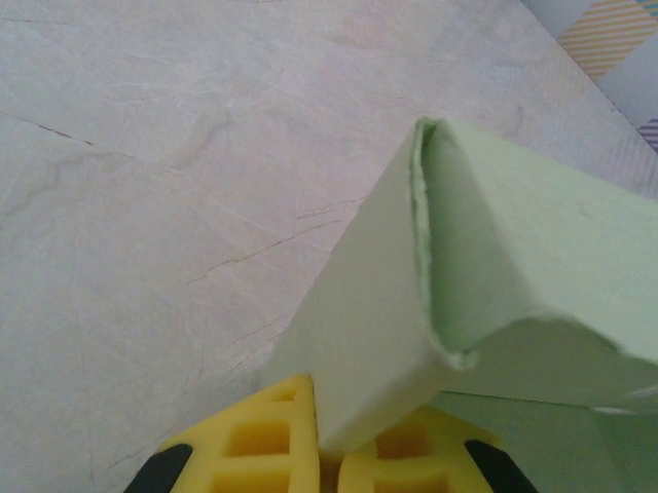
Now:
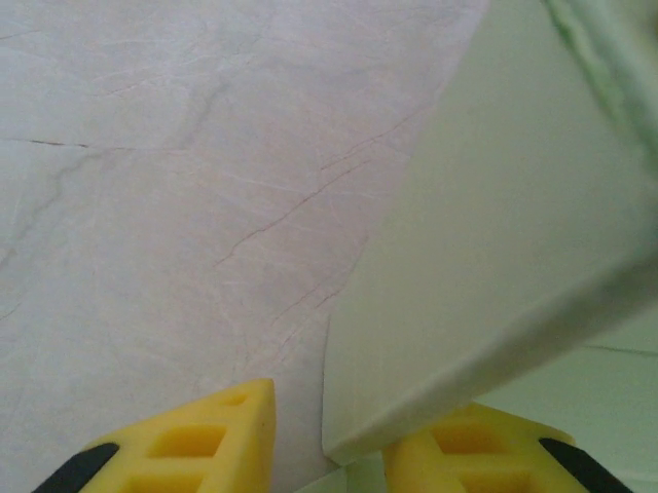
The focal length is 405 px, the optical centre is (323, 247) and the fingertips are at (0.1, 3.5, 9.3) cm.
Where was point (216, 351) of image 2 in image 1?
[174, 361]
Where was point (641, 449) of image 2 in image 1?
out of view
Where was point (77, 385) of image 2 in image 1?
[36, 368]
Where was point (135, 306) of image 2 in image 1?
[107, 304]
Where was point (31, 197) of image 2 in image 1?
[28, 179]
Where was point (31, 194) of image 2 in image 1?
[28, 176]
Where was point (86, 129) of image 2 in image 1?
[95, 128]
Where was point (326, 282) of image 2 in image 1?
[282, 320]
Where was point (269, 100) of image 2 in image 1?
[265, 145]
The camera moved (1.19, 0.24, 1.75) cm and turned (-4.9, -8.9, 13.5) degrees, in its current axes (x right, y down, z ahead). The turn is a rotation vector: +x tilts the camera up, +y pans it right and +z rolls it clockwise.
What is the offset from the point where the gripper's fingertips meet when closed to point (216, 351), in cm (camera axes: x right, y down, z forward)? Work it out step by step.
Same point in image 1: (174, 361)
Lens distortion: small
Without the rotation = (174, 361) rotated by (4.9, 8.9, -13.5) degrees = (269, 343)
Disparity in x = 269 - 216 = 53 px
Pixels from centre = 269 - 323 = -54 px
Depth = (focal length * move right - pixels from centre * move ahead) / disparity = (405 * 1.19 - (-54) * 1.75) / 53 = (481.95 - (-94.5)) / 53 = 576.45 / 53 = 10.9 cm
Right of the camera = (x - centre x) * depth / focal length = (216 - 323) * 10.9 / 405 = -2.9 cm
Down from the camera = (y - centre y) * depth / focal length = (351 - 247) * 10.9 / 405 = 2.8 cm
From the fingertips = (right, down, depth) - fingertips = (-2.9, 2.8, 10.9) - (0.1, 3.5, 9.3) = (-3.0, -0.7, 1.6) cm
Between the fingers? no
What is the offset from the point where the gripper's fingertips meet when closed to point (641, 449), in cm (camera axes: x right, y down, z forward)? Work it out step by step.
Same point in image 1: out of view, so can't triangulate
Estimated depth ≈ 11.8 cm
Right of the camera = (x - centre x) * depth / focal length = (641 - 323) * 11.8 / 405 = 9.3 cm
Down from the camera = (y - centre y) * depth / focal length = (449 - 247) * 11.8 / 405 = 5.9 cm
From the fingertips = (right, down, depth) - fingertips = (9.3, 5.9, 11.8) - (0.1, 3.5, 9.3) = (9.2, 2.4, 2.5) cm
Between the fingers? no
